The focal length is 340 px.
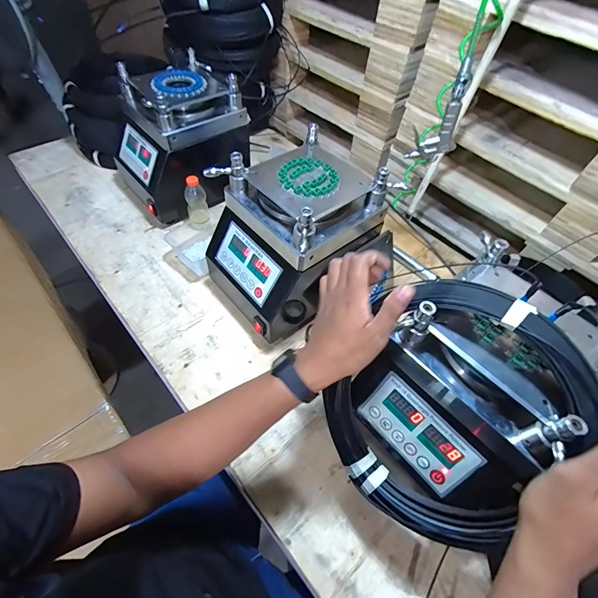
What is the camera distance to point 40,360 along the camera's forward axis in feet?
3.859

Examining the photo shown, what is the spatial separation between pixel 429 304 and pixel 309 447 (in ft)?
1.094

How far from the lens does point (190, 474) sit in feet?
1.149

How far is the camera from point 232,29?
89.6 centimetres

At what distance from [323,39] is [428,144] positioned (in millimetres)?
736

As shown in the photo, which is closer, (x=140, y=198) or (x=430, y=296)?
(x=430, y=296)

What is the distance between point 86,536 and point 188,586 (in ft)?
0.378

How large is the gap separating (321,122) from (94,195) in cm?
84.8

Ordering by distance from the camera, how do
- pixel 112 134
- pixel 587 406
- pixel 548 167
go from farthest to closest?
pixel 112 134
pixel 548 167
pixel 587 406

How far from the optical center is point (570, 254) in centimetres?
79.9

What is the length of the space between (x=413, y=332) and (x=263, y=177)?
0.361m

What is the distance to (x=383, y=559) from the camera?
498mm

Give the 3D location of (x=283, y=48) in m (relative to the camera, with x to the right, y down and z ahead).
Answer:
(-0.049, -0.808, 1.079)

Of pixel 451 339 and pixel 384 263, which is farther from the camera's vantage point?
pixel 451 339

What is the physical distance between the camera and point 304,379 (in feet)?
1.173

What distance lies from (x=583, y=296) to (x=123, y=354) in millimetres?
1558

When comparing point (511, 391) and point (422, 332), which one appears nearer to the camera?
point (511, 391)

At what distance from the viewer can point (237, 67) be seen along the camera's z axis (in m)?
0.967

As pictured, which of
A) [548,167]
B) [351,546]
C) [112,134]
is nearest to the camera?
[351,546]

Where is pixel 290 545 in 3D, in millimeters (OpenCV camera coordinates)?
(-13, 366, 498)

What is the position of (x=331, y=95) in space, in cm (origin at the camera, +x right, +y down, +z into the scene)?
(11.1, -70.7, 116.5)

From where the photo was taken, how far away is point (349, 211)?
0.599 metres

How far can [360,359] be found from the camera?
1.132 ft
